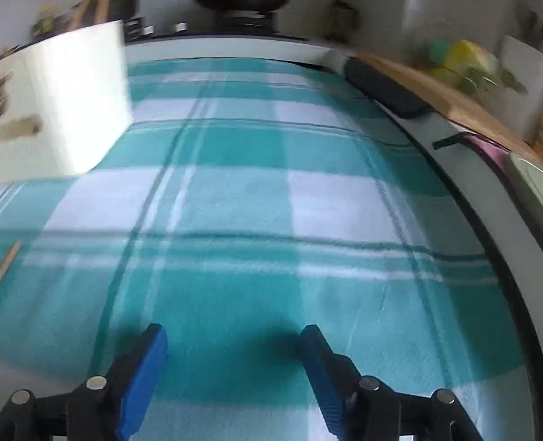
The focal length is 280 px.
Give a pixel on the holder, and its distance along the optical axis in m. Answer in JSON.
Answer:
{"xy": [54, 102], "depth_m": 0.144}

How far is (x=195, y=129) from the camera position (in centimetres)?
26.2

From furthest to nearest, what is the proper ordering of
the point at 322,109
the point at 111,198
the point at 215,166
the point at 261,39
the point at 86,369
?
the point at 261,39 → the point at 322,109 → the point at 215,166 → the point at 111,198 → the point at 86,369

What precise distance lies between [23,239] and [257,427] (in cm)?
19.5

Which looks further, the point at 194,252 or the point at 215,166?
the point at 215,166

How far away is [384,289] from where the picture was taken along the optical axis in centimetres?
14.8

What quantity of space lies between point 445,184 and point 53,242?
0.356 metres

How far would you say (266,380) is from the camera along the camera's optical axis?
104 millimetres

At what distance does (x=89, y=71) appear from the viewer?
0.533 feet

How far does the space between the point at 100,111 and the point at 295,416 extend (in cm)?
26.1

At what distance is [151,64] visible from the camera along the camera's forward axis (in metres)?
0.490

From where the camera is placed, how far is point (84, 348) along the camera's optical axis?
9.9 cm

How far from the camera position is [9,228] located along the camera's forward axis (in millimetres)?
143

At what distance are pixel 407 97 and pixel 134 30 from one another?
33.24 inches

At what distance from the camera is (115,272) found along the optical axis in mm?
133

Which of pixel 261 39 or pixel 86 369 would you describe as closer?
pixel 86 369

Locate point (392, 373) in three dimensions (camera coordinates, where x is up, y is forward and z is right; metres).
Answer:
(-0.072, 0.111, 0.063)

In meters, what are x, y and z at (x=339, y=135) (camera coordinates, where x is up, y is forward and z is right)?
(0.094, 0.288, 0.076)
